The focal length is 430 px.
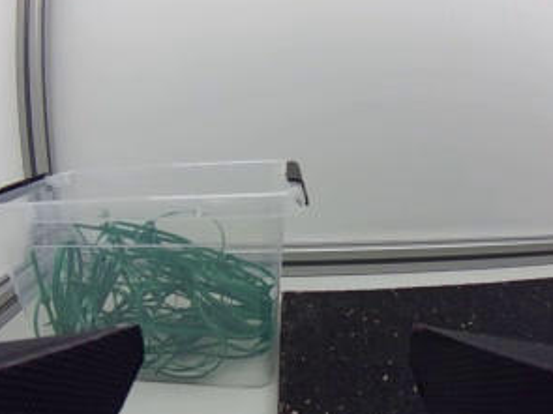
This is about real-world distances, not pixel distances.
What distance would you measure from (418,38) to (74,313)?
1.854 feet

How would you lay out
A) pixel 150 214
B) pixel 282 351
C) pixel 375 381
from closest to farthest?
1. pixel 150 214
2. pixel 375 381
3. pixel 282 351

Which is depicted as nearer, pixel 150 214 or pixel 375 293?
pixel 150 214

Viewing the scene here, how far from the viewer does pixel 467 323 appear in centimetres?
41.3

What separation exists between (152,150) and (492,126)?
1.709 feet

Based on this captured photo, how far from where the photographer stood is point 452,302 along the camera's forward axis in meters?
0.461

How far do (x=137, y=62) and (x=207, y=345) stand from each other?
0.438m

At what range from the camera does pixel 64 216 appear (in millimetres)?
298

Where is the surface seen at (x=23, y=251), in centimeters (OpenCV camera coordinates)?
(-21.7, 3.7, 31.7)

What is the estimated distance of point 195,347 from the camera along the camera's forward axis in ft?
1.106

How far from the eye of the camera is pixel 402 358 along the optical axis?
360mm

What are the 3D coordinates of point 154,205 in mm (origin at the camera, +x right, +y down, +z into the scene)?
(-85, -2, 289)

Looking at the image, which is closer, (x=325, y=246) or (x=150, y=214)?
(x=150, y=214)

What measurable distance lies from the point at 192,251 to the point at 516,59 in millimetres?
576

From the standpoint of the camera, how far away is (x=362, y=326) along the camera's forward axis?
42.3 centimetres

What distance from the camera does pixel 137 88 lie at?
23.34 inches

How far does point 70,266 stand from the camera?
31.8 centimetres

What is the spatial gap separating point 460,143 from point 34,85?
0.647 meters

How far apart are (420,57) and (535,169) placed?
26.6 centimetres

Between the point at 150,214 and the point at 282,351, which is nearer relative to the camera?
the point at 150,214

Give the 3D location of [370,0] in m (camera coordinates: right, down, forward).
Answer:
(0.135, -0.300, 0.555)

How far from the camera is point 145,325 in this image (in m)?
0.332

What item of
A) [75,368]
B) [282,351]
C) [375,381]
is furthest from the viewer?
[282,351]
